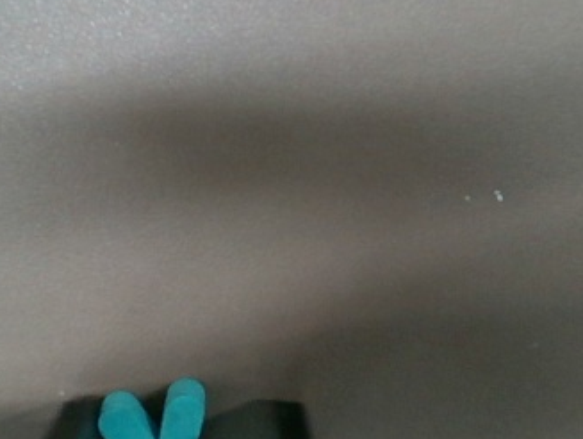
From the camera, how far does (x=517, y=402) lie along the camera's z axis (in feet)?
0.541

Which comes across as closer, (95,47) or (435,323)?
(95,47)

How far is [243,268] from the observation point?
0.492 feet

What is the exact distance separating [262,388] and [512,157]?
0.242 ft

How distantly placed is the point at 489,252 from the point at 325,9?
63mm

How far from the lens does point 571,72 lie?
0.147 m

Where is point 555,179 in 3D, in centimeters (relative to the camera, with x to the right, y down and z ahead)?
(5.6, -0.9, 15.3)

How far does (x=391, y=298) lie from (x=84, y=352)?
0.225 feet

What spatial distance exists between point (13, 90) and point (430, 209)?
9.1 centimetres

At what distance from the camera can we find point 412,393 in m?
0.162

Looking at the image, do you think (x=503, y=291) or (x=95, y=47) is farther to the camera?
(x=503, y=291)

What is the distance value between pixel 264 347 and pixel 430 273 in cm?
4.0

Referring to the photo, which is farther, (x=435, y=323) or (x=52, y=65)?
(x=435, y=323)

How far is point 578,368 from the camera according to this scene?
0.164 metres

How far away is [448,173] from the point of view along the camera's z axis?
0.150m

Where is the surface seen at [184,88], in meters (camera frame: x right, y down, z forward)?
(-0.022, -0.027, 0.139)

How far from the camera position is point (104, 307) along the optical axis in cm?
14.9

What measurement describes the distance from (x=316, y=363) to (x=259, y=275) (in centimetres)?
2.4

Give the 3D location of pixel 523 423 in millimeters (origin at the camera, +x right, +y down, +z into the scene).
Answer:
(53, 47, 166)

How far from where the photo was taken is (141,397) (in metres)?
0.155

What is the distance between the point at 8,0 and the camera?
0.131m
